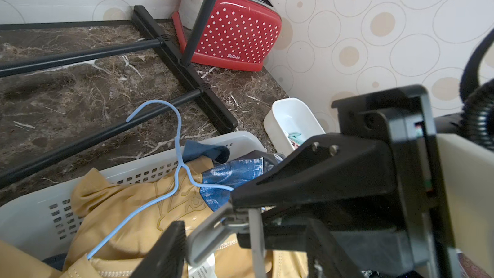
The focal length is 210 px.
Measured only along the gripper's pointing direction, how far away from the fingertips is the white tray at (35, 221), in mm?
79 mm.
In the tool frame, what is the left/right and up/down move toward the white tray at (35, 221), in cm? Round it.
21 cm to the left, then 10 cm down.
